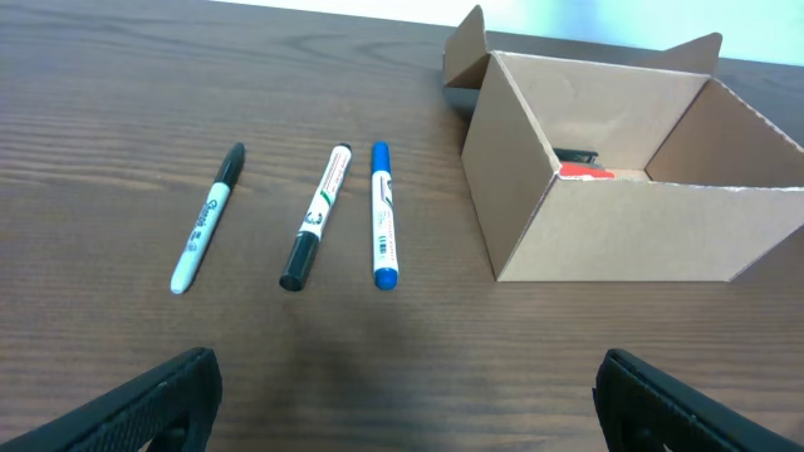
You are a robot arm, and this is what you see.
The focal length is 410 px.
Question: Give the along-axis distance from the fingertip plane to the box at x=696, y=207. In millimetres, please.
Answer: ~144 mm

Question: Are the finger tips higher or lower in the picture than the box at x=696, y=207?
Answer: lower

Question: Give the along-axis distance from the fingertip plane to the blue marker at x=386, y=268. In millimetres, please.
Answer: ~148 mm

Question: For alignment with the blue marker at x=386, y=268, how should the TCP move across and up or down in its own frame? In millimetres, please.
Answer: left: 11 mm, down: 64 mm

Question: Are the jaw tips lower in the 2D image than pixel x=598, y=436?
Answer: no

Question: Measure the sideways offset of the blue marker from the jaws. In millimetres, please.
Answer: left: 11 mm

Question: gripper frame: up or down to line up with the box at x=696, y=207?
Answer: down

